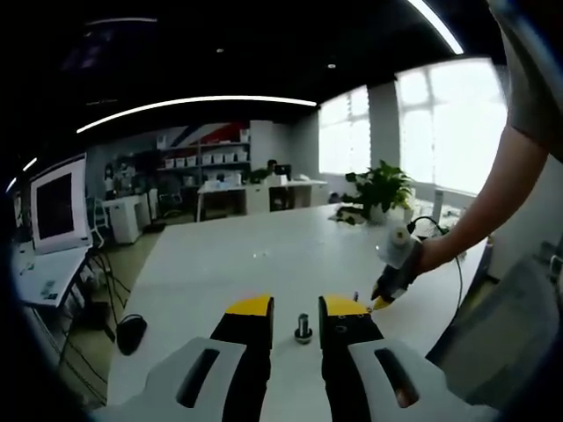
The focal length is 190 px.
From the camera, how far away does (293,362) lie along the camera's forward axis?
0.829ft

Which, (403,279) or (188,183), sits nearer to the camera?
(403,279)

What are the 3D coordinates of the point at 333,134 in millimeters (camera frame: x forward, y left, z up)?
(3979, -928, 1853)

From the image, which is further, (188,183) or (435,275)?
(188,183)

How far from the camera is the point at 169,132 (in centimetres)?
439.7

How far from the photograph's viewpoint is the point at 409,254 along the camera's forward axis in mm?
272

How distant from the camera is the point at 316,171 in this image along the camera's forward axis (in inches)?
189.76

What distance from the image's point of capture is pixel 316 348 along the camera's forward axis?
0.284m

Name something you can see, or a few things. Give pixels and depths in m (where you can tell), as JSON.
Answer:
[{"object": "potted plant", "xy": [380, 192], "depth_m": 0.948}, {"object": "computer mouse", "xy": [130, 332]}, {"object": "stud", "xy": [303, 330], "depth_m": 0.295}]

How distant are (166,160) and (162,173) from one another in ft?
1.370

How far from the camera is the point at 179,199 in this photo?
4.469 meters

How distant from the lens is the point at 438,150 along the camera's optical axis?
6.080ft

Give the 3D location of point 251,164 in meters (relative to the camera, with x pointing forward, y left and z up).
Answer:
(5.528, 1.325, 1.547)

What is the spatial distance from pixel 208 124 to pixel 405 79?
5.317m

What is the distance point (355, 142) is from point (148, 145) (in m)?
5.858

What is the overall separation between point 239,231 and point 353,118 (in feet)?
11.509

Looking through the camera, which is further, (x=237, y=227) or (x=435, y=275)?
(x=237, y=227)

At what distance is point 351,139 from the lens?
11.478ft
